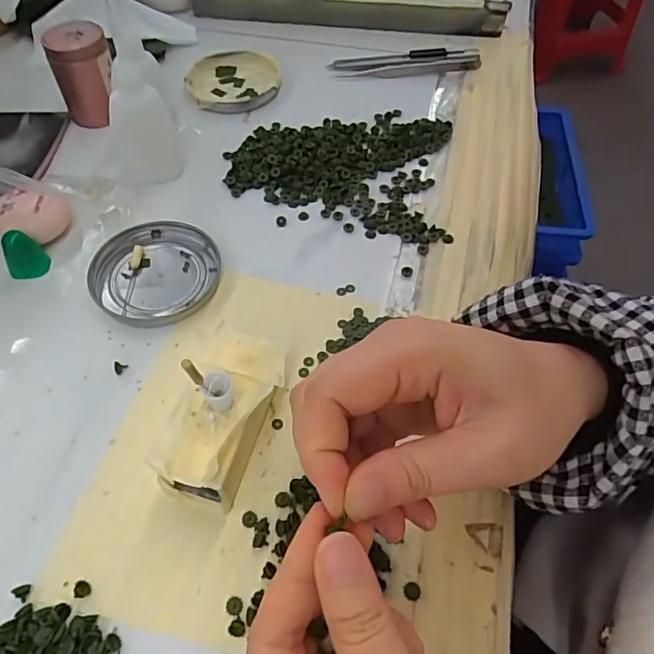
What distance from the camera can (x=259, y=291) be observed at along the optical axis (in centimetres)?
32.8

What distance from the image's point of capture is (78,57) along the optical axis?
0.382 m

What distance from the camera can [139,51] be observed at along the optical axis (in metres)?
0.370

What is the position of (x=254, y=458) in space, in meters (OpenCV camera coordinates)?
(-0.037, 0.066, 0.271)

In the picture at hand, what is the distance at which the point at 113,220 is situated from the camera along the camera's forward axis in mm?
346

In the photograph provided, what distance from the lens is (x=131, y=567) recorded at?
24.1 cm

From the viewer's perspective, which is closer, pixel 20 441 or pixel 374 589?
pixel 374 589

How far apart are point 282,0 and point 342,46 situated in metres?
0.075

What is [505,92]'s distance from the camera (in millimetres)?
452

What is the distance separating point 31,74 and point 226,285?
1.184 ft

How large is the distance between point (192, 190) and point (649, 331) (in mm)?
291

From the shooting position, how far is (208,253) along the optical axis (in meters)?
0.346

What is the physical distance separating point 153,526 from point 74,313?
14.0 cm

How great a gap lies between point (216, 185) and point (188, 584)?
0.263 metres

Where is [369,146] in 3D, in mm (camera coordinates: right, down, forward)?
(32, -138, 413)

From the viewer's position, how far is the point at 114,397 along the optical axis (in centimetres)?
28.9

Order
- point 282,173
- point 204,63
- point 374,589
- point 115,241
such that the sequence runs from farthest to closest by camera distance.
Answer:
1. point 204,63
2. point 282,173
3. point 115,241
4. point 374,589

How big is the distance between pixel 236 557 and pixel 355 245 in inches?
8.01

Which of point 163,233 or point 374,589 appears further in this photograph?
point 163,233

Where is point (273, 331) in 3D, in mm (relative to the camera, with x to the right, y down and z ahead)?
(-31, 2, 312)

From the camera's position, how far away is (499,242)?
1.165 ft

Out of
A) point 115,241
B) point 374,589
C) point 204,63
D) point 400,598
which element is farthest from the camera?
point 204,63

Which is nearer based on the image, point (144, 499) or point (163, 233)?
point (144, 499)
